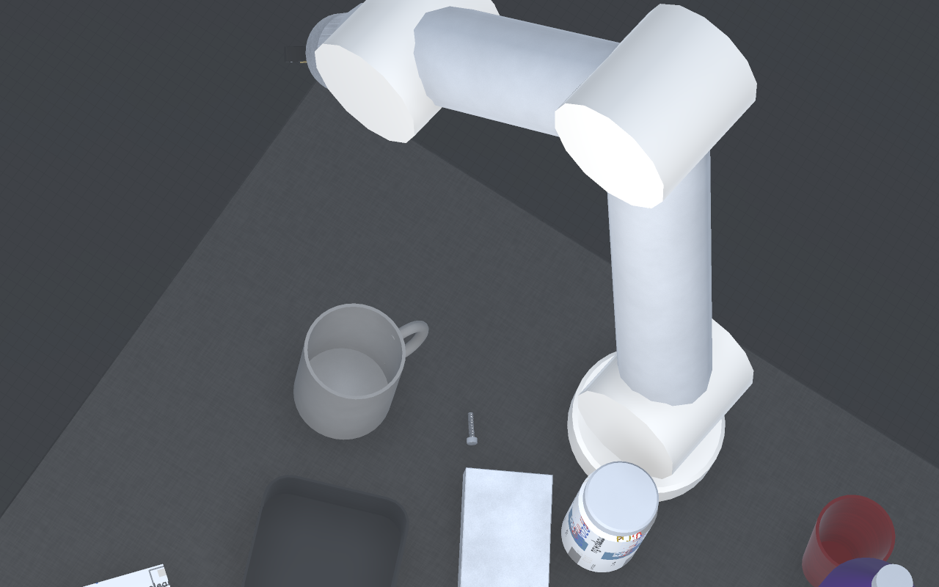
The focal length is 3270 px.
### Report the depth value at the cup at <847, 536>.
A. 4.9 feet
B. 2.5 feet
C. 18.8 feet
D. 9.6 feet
D

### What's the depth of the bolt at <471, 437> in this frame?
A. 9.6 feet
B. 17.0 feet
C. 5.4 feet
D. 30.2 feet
A

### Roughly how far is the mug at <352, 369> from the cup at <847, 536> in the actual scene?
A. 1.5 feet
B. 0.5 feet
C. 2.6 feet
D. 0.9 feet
A

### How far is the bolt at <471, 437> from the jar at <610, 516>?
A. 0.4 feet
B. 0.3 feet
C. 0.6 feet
C

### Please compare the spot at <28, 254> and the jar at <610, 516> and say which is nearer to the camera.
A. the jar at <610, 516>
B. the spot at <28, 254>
A

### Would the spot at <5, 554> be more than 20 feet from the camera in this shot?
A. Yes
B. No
B

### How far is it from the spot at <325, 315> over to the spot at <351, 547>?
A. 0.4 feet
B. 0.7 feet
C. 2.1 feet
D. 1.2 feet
B

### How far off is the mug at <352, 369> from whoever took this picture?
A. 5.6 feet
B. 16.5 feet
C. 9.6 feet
C

